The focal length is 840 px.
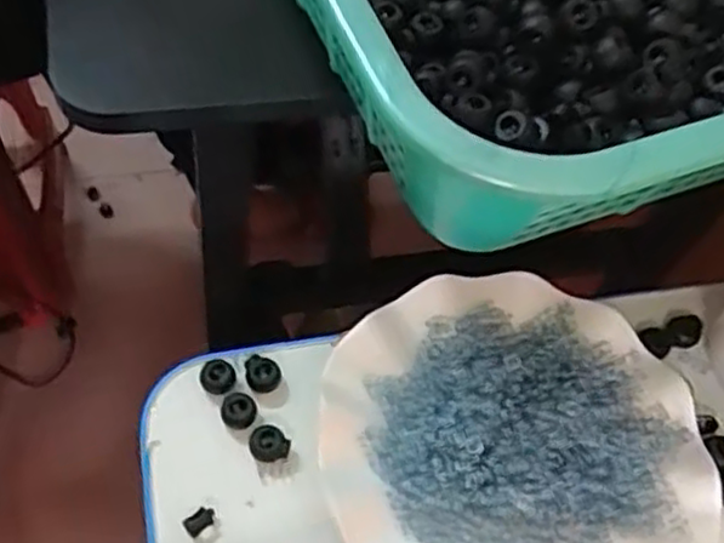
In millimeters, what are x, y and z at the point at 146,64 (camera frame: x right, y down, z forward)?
(-108, -103, 412)

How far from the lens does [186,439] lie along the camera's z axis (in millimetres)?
410

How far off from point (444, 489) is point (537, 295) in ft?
0.40

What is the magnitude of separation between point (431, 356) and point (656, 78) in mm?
172

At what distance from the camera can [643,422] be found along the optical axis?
1.373 ft

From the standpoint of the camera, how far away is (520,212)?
0.34 m

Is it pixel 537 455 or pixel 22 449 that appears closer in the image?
pixel 537 455

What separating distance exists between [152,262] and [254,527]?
3.163ft

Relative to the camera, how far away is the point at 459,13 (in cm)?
38.4

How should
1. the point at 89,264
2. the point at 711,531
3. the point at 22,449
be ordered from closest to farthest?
the point at 711,531 → the point at 22,449 → the point at 89,264

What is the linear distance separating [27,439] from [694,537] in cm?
89.1

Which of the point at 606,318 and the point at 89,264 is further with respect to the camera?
the point at 89,264

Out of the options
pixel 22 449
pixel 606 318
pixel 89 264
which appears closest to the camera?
pixel 606 318

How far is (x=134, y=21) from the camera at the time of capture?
422mm

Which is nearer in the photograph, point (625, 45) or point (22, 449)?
point (625, 45)

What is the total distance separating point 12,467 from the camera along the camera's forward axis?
3.427 ft

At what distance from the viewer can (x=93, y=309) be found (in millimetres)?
1341

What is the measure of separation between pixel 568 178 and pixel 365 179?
32.6cm

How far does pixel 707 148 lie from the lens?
282 mm

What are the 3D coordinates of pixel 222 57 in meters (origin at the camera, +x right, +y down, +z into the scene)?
(-0.072, -0.110, 0.424)

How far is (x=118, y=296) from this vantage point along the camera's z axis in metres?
1.34

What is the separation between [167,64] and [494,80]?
0.17 metres

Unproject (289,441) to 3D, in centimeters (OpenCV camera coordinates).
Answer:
(-3.6, 8.3, 40.7)
